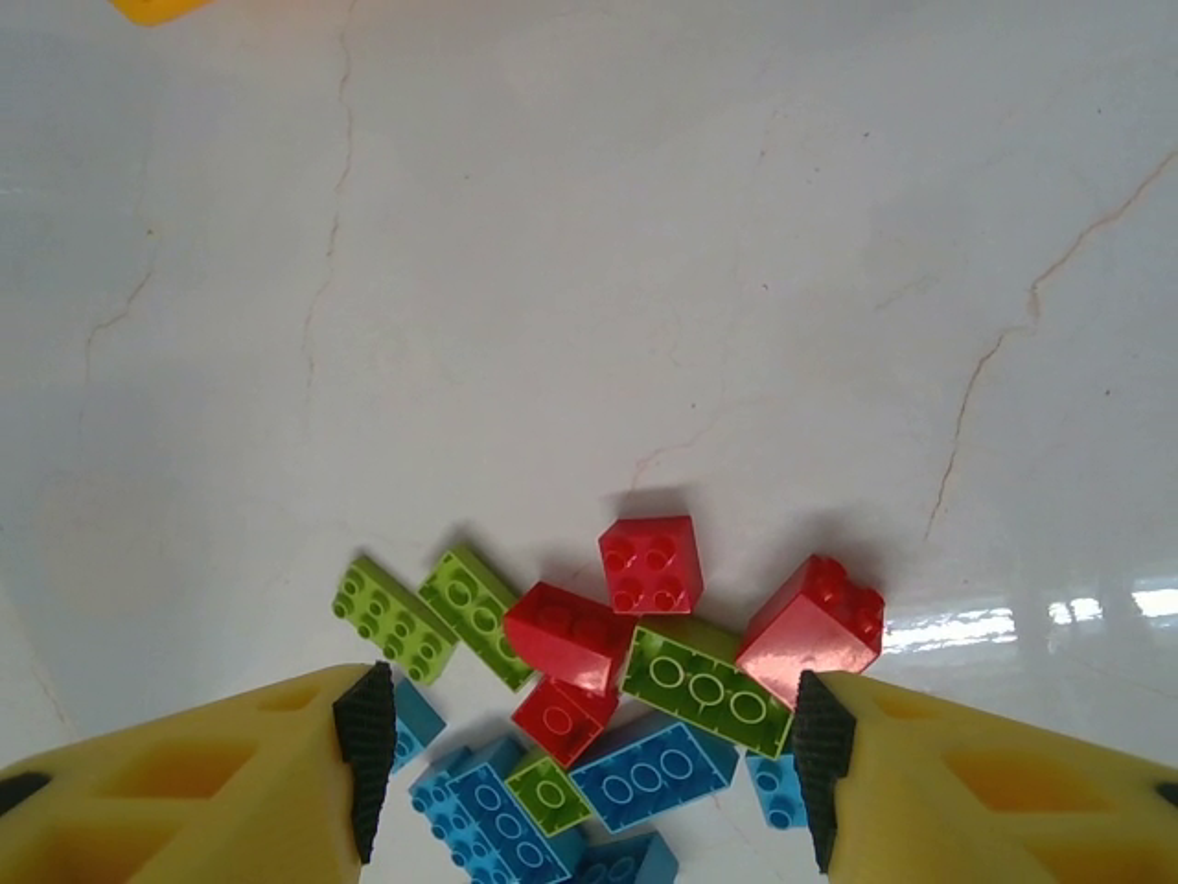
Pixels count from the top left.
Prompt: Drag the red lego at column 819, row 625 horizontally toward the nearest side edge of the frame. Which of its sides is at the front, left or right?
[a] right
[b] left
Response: [a]

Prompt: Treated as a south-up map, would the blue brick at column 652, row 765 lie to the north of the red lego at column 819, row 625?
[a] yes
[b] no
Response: [a]

